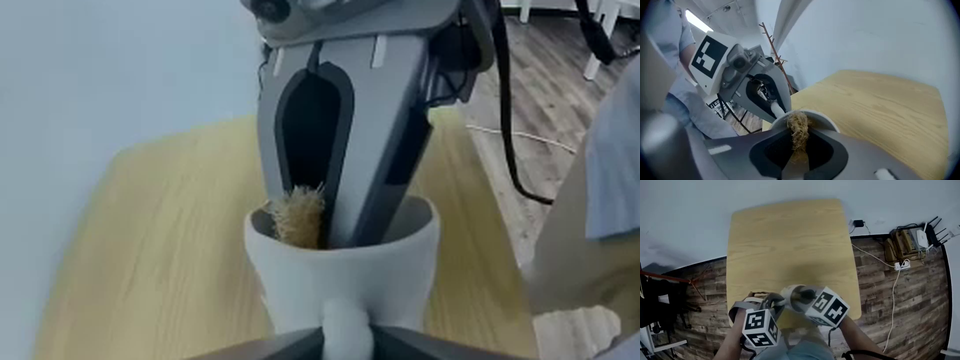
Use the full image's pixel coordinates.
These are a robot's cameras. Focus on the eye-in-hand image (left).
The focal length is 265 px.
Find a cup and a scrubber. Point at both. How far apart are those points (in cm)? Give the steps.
Cup: at (342, 260), depth ~ 10.7 cm
Scrubber: at (297, 214), depth ~ 11.0 cm
Gap across the image ~ 2.7 cm
Depth gap = 11.0 - 10.7 = 0.3 cm
Total distance = sqrt(gap across the image**2 + depth gap**2) = sqrt(2.7**2 + 0.3**2) = 2.7 cm
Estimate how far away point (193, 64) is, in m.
0.744
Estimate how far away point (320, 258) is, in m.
0.108
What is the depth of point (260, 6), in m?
0.099
